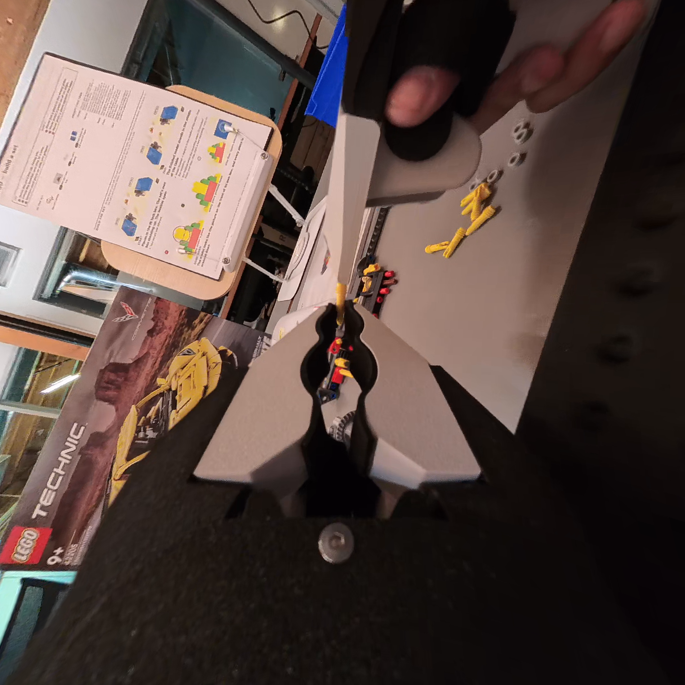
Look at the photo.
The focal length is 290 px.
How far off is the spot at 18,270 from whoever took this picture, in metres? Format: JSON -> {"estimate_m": 2.935}
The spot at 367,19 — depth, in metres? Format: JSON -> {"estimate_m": 0.085}
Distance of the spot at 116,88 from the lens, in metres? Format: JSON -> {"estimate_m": 0.508}
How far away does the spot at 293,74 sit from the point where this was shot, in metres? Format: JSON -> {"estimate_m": 0.685}
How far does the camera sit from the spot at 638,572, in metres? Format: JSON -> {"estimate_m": 0.070}
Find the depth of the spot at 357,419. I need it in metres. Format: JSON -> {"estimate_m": 0.080}
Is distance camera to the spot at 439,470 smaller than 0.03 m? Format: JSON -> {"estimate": false}
